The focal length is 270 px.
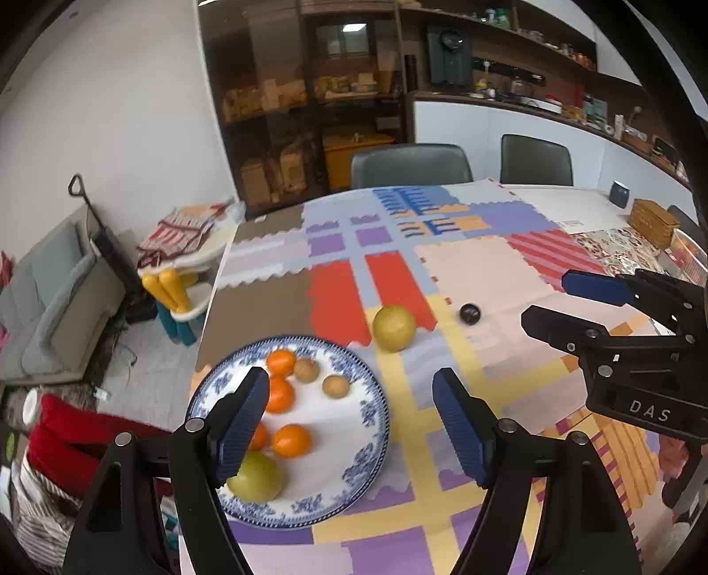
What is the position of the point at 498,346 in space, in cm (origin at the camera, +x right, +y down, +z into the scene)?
(17.6, 5.5, 28.9)

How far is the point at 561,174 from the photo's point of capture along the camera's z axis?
74.5cm

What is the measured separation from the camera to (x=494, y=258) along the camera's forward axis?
0.411 meters

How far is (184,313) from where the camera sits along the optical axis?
3.658 ft

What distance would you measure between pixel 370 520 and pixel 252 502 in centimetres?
10.0

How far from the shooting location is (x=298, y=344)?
311 millimetres

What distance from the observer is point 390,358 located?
29.8 cm

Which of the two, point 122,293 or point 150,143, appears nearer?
point 150,143

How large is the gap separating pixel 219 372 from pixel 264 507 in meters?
0.166

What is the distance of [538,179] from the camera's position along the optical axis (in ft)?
2.532

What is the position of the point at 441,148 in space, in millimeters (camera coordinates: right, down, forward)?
(258, -436, 660)

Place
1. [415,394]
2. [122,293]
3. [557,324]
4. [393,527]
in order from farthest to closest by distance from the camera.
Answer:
[122,293] → [415,394] → [393,527] → [557,324]

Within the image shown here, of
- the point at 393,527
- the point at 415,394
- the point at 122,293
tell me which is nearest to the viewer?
the point at 393,527

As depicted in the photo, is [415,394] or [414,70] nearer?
[415,394]

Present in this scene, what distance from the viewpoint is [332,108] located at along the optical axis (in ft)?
3.615

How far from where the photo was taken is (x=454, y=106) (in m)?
0.895

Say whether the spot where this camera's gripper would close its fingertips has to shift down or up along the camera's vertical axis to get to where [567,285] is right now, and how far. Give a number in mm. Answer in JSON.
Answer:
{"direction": "up", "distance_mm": 45}

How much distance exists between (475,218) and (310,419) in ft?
1.638

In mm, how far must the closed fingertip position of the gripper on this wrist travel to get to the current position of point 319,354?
176

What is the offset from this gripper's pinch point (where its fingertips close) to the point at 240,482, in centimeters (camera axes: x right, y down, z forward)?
(-8.7, 10.9, 3.6)

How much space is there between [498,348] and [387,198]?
456mm

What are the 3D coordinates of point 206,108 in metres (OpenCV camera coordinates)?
(-0.763, -1.018, 1.015)

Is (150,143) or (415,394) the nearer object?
(415,394)

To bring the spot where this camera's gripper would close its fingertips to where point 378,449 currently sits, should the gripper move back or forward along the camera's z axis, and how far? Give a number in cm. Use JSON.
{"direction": "forward", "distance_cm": 8.3}

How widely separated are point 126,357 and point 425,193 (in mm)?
1825

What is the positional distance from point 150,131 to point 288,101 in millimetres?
848

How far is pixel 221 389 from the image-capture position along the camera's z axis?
27.4 centimetres
